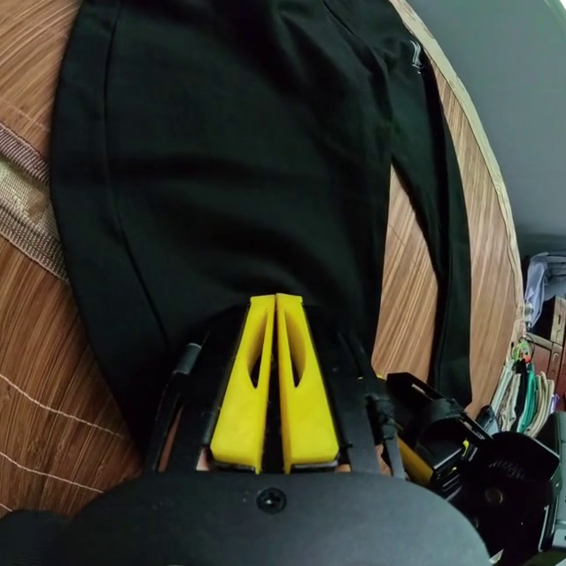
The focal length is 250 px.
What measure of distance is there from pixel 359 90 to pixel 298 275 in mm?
181

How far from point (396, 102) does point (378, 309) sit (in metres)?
0.253

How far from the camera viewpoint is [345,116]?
18.5cm

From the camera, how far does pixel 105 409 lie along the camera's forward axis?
0.376ft

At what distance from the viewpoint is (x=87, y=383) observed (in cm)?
10.9

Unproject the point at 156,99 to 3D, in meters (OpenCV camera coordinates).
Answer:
(-0.076, -0.115, 0.119)

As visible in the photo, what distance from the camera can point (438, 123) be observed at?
0.295 m

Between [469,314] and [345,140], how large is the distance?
0.355 m

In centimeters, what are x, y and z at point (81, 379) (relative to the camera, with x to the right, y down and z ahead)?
(-11.6, 5.3, 10.7)

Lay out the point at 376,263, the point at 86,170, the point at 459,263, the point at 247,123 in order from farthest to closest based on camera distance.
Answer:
the point at 459,263 → the point at 376,263 → the point at 247,123 → the point at 86,170

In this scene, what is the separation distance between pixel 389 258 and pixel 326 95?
0.167m

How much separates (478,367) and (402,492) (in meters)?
0.711

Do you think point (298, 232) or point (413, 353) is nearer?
point (298, 232)

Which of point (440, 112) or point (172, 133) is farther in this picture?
point (440, 112)

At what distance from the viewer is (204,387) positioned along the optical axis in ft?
0.240

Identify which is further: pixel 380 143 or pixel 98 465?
pixel 380 143

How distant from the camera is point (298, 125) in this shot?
17.2 cm

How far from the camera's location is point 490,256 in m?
0.503

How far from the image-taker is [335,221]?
19.6 cm

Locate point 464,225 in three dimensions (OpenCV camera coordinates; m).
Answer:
(0.288, -0.097, 0.333)

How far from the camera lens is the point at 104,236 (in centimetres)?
11.2

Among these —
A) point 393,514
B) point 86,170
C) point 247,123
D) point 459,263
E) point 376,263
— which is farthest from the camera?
point 459,263

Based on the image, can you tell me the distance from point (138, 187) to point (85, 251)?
4.6cm
